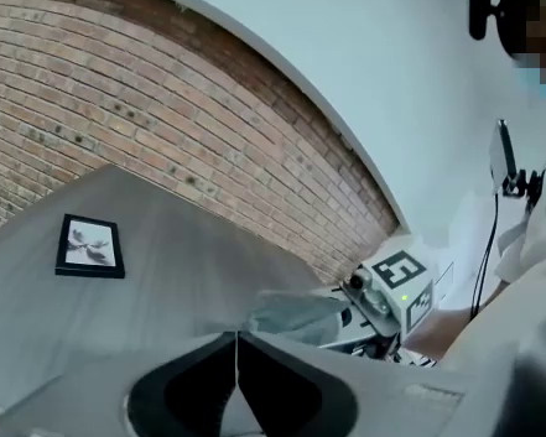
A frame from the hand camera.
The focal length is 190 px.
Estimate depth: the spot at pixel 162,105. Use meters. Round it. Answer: I'd estimate 0.60m.
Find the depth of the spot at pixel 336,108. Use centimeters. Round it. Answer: The camera is 75cm from the spot at pixel 336,108.
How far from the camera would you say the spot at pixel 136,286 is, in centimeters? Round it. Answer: Depth: 26cm.
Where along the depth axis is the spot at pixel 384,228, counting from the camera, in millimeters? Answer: I'd say 1486mm.
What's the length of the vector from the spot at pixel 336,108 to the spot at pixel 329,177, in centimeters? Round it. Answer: That's roughly 39cm.
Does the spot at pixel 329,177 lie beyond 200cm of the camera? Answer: no
